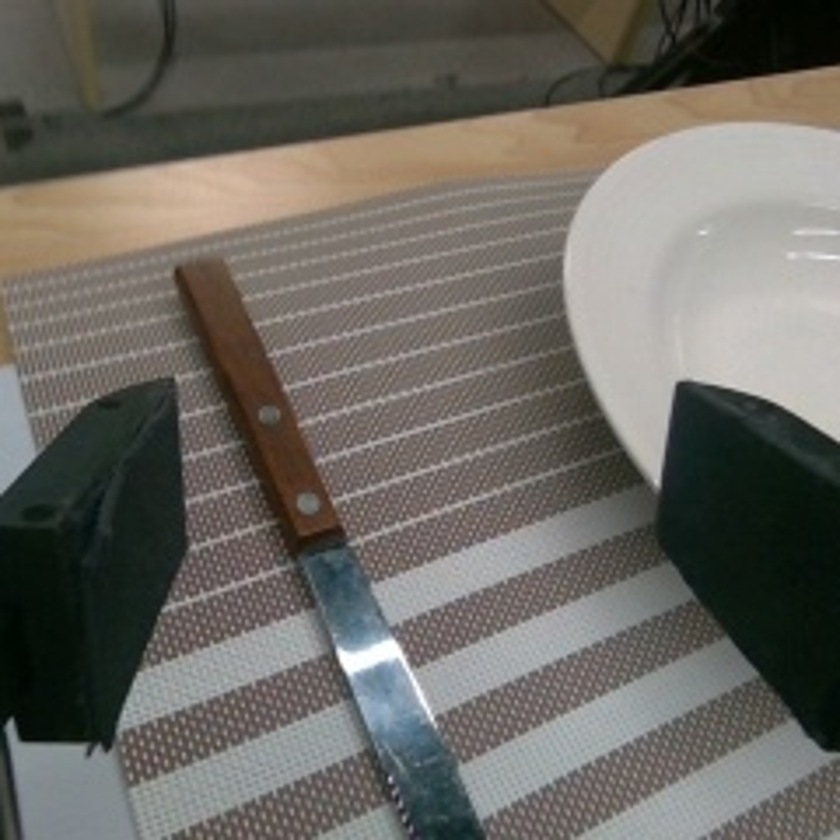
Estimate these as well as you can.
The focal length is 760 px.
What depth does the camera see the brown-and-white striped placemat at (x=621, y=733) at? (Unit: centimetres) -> It's roughly 17.5 centimetres from the lens.
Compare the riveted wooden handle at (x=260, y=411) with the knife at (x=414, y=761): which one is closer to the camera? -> The knife is closer.
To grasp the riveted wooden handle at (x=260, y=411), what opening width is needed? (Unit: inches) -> Something like 0.6 inches.
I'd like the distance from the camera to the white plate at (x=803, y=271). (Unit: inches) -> 10.3 inches or so.
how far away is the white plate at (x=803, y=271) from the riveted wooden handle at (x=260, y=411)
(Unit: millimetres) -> Around 197 millimetres, point to point.
